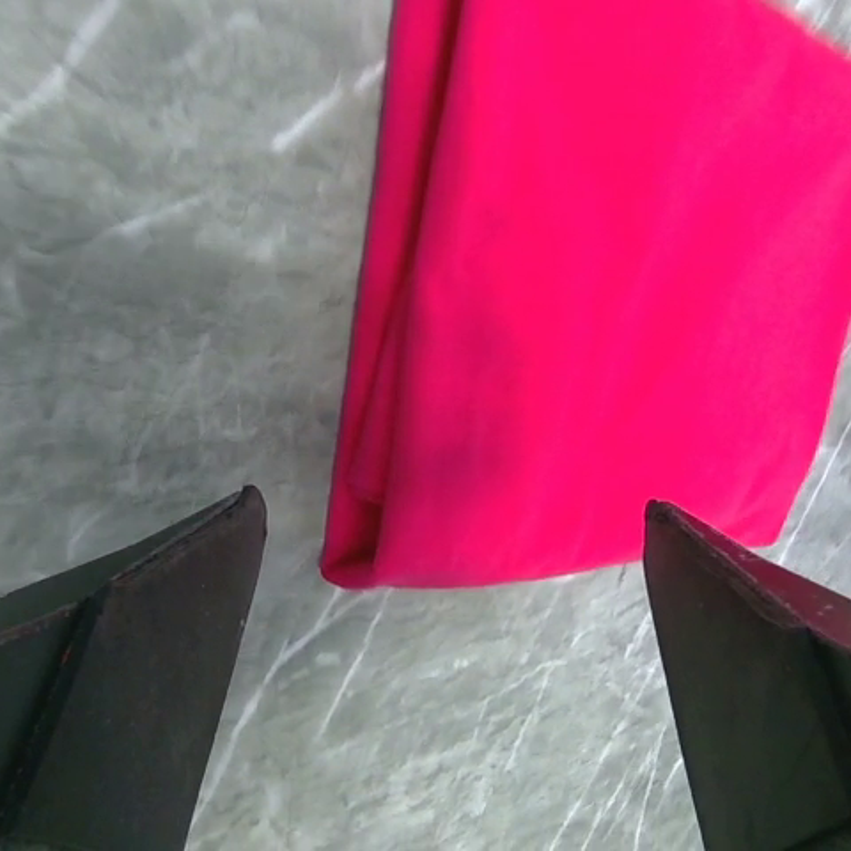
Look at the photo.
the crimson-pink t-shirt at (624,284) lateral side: Right
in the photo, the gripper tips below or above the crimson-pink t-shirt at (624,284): Below
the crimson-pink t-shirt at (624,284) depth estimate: 23.6 centimetres
